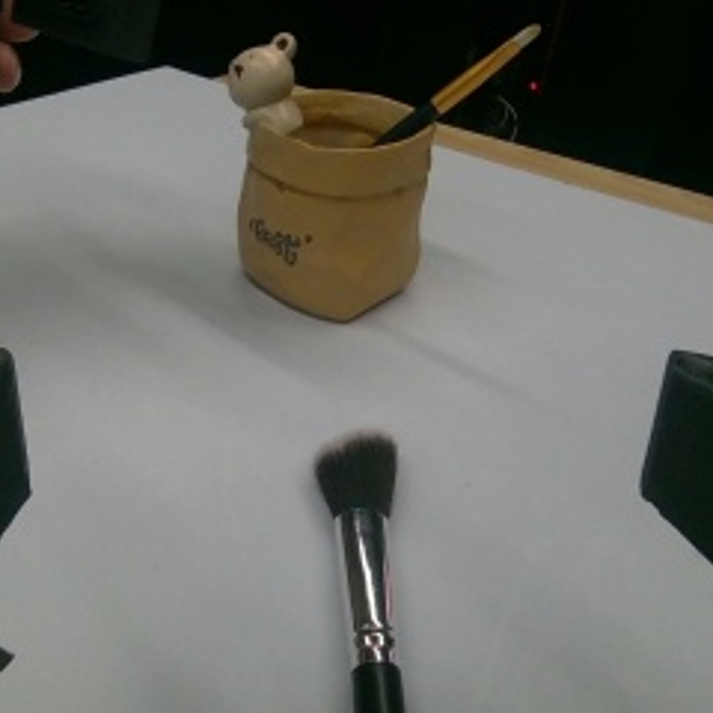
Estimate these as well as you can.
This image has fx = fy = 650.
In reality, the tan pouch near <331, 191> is 3.0 inches wide.
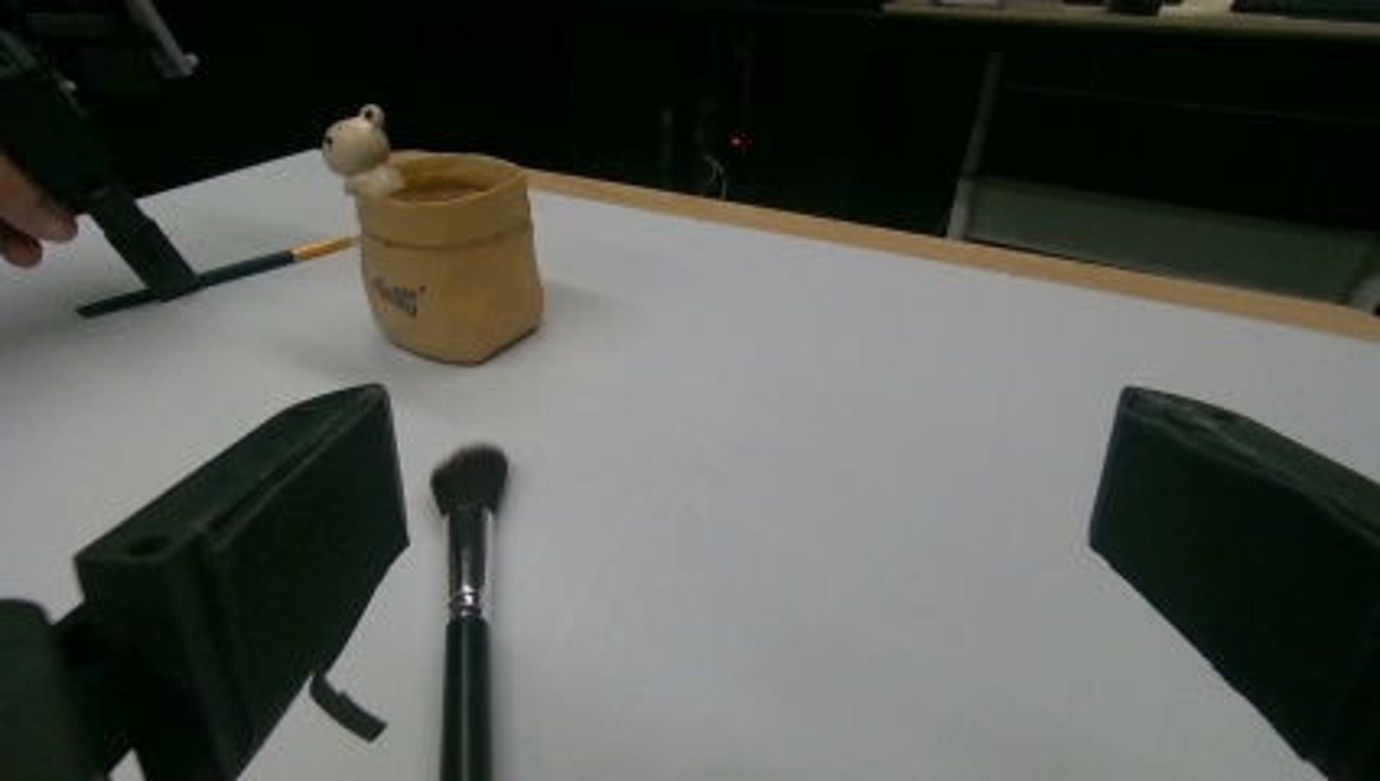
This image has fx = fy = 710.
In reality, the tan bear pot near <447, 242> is 3.0 inches wide.
